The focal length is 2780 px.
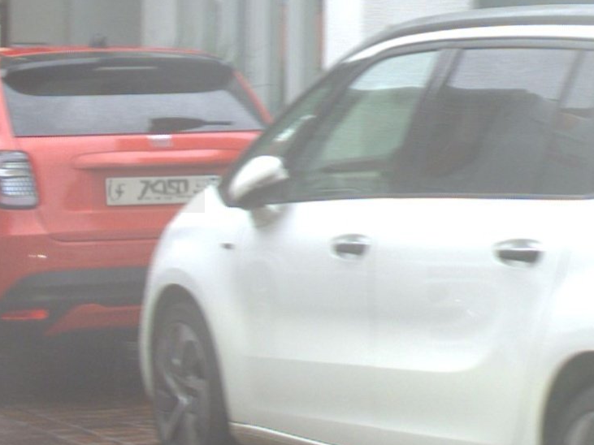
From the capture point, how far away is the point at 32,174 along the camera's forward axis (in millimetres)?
11979

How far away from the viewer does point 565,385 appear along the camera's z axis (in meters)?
7.52

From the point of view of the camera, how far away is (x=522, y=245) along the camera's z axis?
7720 millimetres

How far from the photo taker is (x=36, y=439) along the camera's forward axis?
35.8 feet

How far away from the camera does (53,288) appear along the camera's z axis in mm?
11871

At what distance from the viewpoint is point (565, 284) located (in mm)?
7505

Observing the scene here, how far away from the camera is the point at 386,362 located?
8.49 metres

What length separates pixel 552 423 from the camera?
24.8 feet
